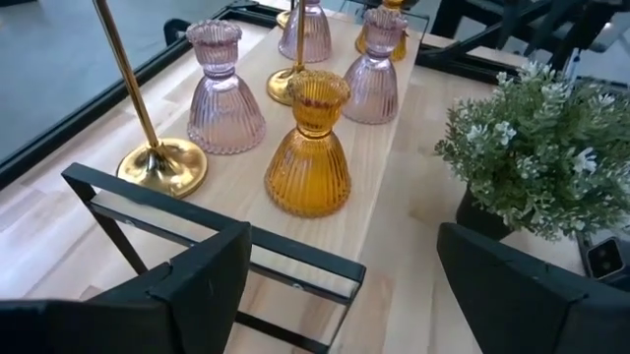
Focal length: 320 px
If a tool sits on the left side of the black frame rail at pixel 84,178 in the camera's view and pushes it sideways, will the black frame rail at pixel 84,178 move away from the gripper?
no
Dragging the black frame rail at pixel 84,178 to the left in the image: away from the centre or toward the centre?
away from the centre
